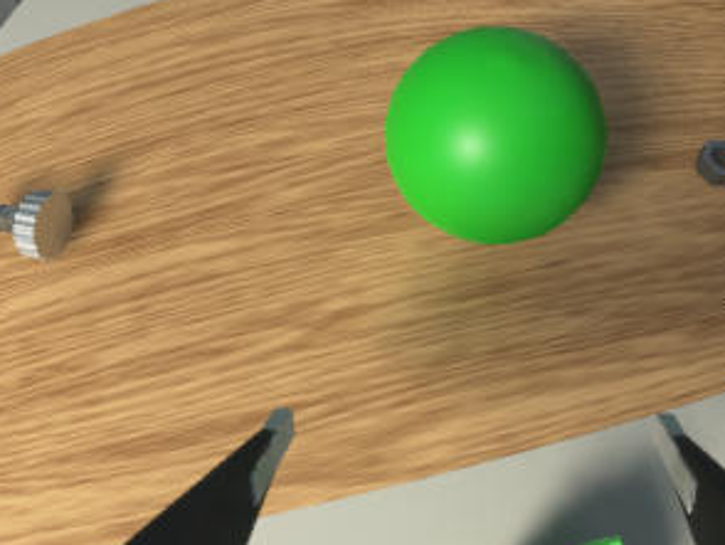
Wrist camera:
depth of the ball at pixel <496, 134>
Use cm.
15.4 centimeters.
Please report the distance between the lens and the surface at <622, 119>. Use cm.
22.9 centimeters.
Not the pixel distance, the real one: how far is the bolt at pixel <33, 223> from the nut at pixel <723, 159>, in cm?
25.2 centimeters.
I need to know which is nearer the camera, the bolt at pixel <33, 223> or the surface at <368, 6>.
The bolt at pixel <33, 223>.
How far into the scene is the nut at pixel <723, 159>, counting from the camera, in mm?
216 millimeters.
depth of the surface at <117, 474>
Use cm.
18.3 centimeters.
